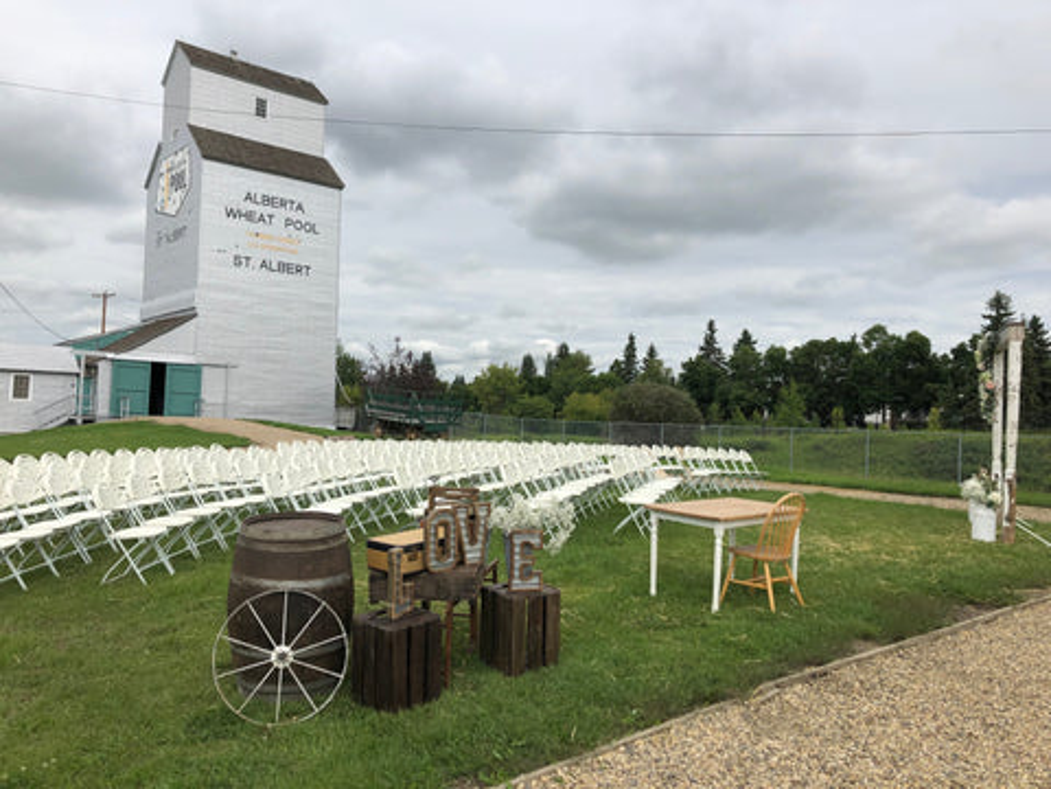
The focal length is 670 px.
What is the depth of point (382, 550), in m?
3.855
